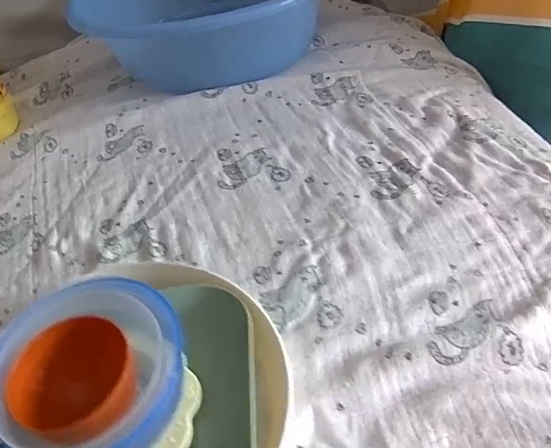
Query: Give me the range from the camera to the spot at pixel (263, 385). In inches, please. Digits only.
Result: 9.3
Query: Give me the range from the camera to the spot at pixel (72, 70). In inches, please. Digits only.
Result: 22.4
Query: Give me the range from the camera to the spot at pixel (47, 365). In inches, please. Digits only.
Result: 9.3
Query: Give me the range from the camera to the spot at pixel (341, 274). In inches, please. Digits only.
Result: 11.8
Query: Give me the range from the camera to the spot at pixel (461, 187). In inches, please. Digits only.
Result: 13.7
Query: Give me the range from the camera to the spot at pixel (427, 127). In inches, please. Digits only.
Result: 16.0
